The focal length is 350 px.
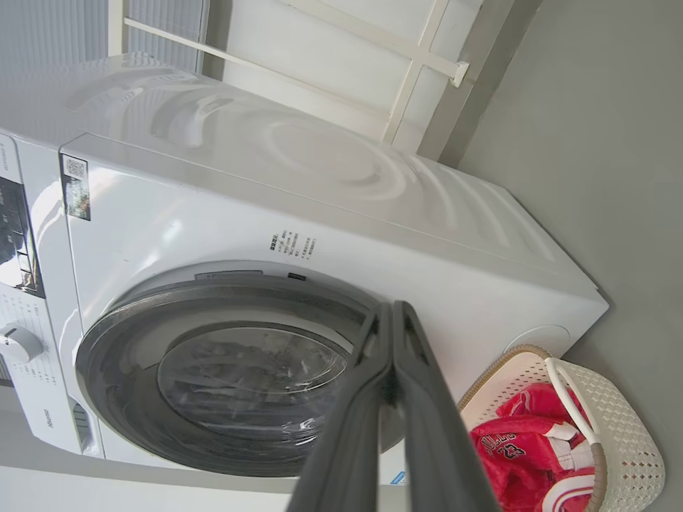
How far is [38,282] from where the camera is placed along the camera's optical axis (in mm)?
468

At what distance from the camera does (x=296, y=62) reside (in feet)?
3.937

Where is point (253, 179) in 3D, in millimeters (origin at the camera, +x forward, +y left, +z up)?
(449, 107, 92)

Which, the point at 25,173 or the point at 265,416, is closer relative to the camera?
the point at 25,173

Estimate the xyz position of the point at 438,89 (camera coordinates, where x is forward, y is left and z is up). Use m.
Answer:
(1.304, -0.358, 0.611)

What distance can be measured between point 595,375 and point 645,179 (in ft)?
1.097

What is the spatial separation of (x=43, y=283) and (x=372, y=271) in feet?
1.362

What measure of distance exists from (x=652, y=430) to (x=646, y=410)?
27 mm

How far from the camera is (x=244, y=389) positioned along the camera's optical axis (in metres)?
0.558

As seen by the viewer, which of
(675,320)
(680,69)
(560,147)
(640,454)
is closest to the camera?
(640,454)

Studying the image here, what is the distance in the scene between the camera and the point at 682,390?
378 millimetres

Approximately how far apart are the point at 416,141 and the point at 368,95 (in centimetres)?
25.5

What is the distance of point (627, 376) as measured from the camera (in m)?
0.454

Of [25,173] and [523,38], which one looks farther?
[523,38]

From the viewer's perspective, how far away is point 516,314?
0.469m

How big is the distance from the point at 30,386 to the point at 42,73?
459mm

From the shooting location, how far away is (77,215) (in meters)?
0.412

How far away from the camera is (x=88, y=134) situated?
0.413 meters

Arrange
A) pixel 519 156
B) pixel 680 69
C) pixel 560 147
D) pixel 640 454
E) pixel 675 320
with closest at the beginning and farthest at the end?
pixel 640 454 < pixel 675 320 < pixel 680 69 < pixel 560 147 < pixel 519 156

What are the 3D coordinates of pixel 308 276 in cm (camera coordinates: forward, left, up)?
(43.1, 4.0, -2.6)

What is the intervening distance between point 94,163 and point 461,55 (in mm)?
1303

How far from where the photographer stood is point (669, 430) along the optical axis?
1.239 feet

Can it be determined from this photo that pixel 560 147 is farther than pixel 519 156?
No
